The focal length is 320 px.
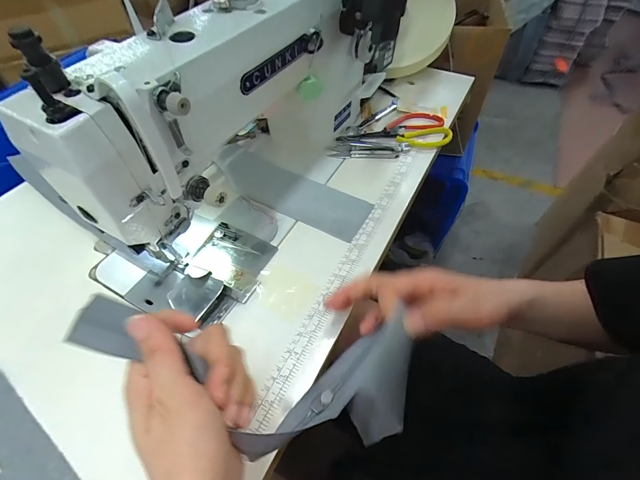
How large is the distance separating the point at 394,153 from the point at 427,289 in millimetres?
290

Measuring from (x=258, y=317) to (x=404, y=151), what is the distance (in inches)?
13.43

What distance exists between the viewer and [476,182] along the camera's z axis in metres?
1.344

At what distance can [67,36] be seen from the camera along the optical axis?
1.362 m

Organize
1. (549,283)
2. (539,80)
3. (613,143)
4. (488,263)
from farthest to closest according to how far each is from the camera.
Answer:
(539,80)
(488,263)
(613,143)
(549,283)

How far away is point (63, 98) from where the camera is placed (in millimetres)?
214

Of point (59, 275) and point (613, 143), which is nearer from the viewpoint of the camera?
point (59, 275)

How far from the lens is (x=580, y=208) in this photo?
0.906m

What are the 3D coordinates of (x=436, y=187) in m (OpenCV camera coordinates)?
(0.328, -0.149, 0.897)

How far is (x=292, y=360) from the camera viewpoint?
0.322 metres

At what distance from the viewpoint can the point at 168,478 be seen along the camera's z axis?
16.3 cm

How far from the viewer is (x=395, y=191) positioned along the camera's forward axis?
0.458m

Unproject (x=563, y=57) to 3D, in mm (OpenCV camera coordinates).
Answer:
(1296, -972, 1691)

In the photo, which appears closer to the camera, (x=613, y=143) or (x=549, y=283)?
(x=549, y=283)

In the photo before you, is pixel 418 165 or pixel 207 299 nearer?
pixel 207 299

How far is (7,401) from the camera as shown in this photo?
0.979ft

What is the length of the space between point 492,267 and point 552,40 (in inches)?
52.03

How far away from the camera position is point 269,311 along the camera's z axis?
35.5 cm

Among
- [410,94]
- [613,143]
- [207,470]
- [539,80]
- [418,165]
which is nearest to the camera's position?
[207,470]

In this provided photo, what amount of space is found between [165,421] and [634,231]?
89.4 centimetres

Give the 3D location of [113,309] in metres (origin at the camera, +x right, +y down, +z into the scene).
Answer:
(-0.130, 0.044, 0.201)

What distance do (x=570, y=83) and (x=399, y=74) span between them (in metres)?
1.774

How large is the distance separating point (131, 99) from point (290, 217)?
0.261 meters
